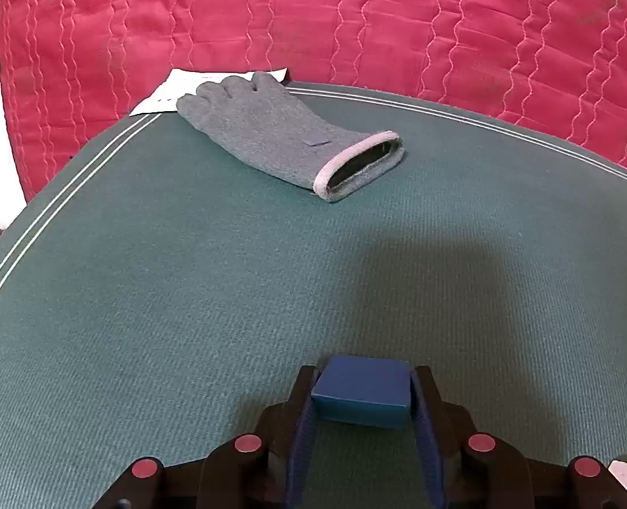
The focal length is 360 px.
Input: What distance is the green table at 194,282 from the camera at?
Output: 16.4 cm
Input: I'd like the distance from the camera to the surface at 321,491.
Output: 10.0 cm
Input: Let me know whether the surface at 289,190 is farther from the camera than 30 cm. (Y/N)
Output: N
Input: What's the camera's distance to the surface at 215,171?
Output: 23.1 cm
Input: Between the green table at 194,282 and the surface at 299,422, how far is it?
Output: 9.8 cm
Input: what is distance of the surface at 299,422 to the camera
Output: 8.7 cm
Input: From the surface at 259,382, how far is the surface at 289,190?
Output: 12.3 cm
